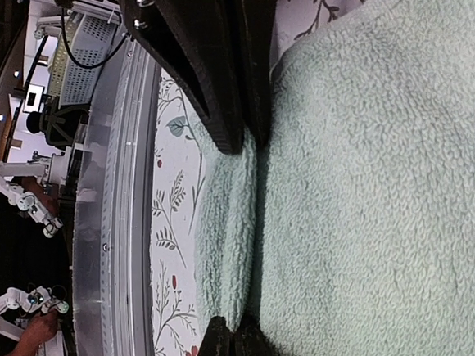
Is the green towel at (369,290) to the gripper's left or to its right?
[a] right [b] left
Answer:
a
